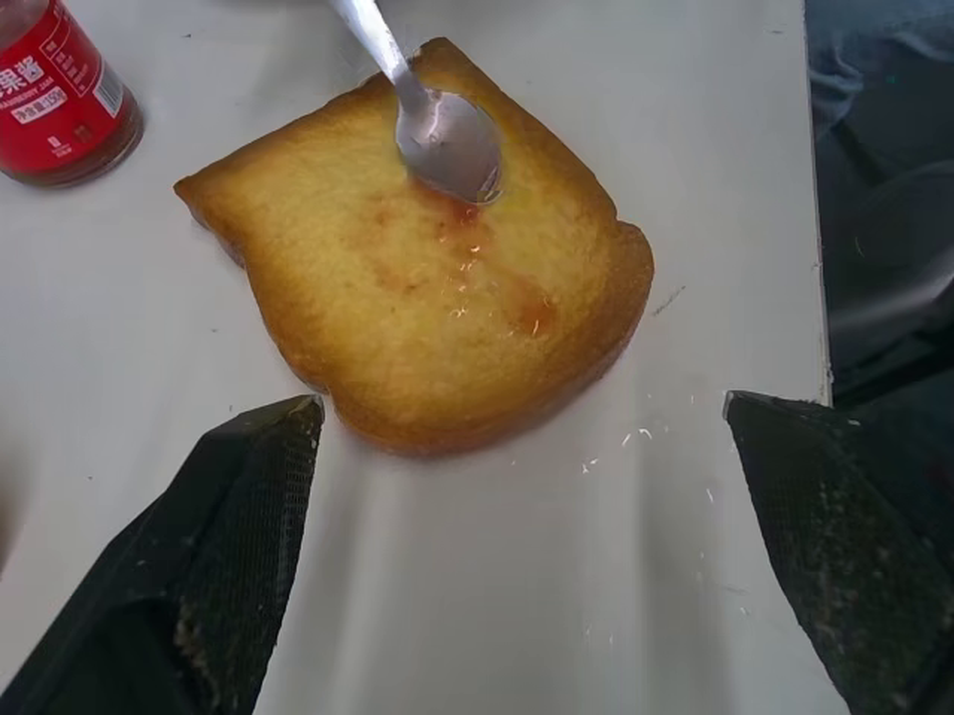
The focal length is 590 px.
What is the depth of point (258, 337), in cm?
18.3
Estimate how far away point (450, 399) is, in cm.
14.7
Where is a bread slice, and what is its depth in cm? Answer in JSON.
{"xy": [449, 321], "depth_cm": 15.6}
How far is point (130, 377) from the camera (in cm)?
18.2
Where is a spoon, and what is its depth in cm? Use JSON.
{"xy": [444, 134], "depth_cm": 16.4}
